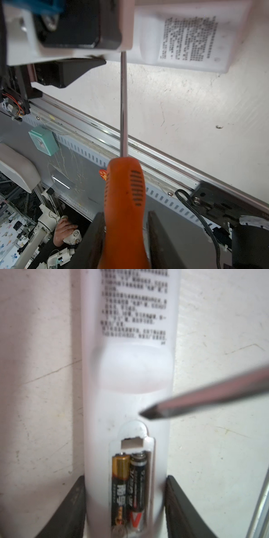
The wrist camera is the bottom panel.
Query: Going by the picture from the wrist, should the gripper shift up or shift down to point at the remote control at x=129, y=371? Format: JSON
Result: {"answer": "up"}
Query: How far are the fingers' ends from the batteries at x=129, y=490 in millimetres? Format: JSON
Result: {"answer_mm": 15}
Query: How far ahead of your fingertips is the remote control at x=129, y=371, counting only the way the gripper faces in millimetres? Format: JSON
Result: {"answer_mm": 8}
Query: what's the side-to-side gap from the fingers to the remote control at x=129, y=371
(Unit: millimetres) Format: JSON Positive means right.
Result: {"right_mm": 3}
